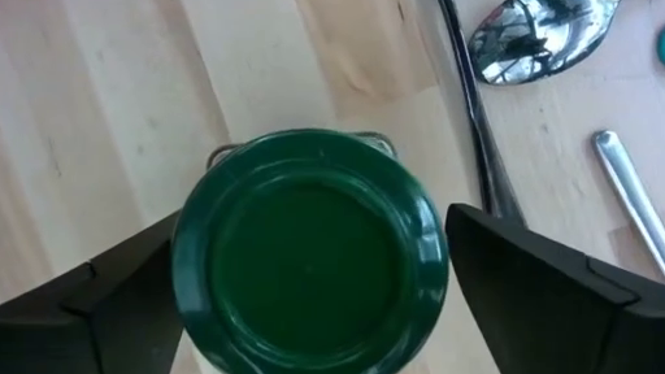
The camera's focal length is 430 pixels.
### Are the gripper fingertips closer than 9 cm to the green-lidded jar at 312,256?
yep

